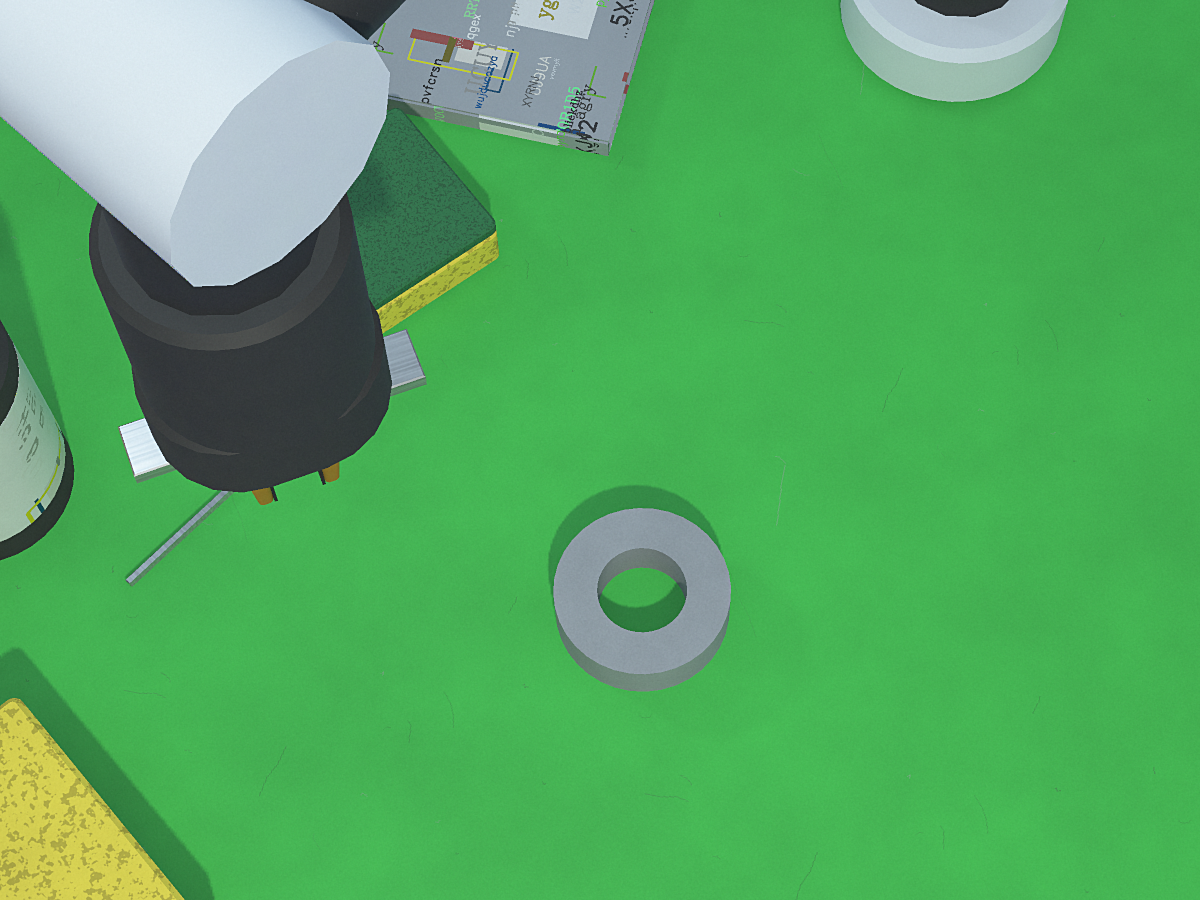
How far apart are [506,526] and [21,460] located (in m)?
0.17

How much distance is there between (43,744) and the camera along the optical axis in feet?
2.59

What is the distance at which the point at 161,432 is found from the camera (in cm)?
65.8

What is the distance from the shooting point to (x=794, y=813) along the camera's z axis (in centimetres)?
81.3

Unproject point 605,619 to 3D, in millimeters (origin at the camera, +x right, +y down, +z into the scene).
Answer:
(2, 60, 824)

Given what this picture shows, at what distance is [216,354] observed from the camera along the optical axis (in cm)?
59.2

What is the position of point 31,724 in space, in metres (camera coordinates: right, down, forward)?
(-0.193, 0.093, 0.792)

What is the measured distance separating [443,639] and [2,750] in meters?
0.16

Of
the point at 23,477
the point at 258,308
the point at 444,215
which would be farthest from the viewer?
the point at 444,215

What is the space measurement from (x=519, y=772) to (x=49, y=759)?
0.16 meters

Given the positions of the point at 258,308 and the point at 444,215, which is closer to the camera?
the point at 258,308

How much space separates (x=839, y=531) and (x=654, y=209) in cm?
15.2

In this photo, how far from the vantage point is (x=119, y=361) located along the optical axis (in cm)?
89.2

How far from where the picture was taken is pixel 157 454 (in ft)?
2.26

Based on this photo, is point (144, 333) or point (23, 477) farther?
point (23, 477)

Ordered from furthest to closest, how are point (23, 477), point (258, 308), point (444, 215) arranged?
point (444, 215) → point (23, 477) → point (258, 308)

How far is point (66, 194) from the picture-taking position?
0.92 metres

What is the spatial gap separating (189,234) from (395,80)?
0.43m

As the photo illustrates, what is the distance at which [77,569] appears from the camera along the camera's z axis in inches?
33.74

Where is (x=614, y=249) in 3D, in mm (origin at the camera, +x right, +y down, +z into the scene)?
(6, -78, 908)

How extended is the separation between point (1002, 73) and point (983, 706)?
0.836ft

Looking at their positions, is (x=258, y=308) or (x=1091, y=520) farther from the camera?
(x=1091, y=520)

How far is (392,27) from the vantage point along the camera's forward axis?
94.1 centimetres
